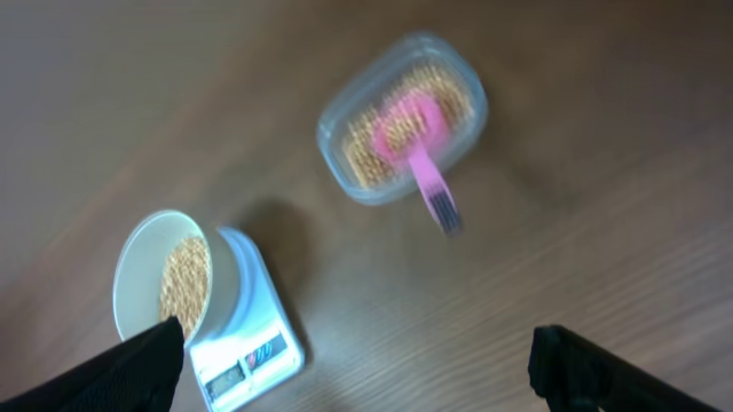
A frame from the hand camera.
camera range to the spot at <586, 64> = 36 centimeters
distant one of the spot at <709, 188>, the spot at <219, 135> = The spot at <219, 135>
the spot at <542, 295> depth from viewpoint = 33 centimeters
